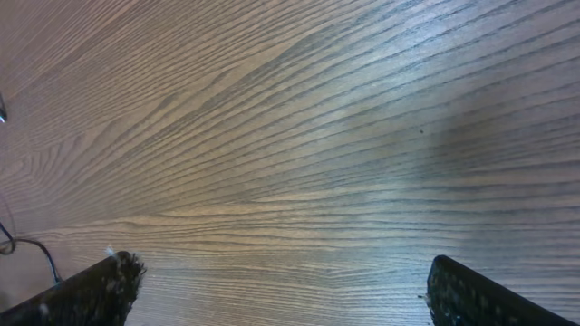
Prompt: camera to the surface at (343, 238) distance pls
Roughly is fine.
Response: Around 10 in.

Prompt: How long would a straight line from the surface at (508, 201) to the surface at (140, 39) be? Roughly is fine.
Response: I'd say 14 in.

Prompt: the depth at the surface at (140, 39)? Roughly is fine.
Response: About 12 in.

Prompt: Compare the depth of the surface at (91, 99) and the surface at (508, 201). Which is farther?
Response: Probably the surface at (91, 99).

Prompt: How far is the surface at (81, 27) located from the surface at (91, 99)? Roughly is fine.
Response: Estimated: 3 in.

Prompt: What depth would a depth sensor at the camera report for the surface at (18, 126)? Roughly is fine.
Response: Around 18 in.

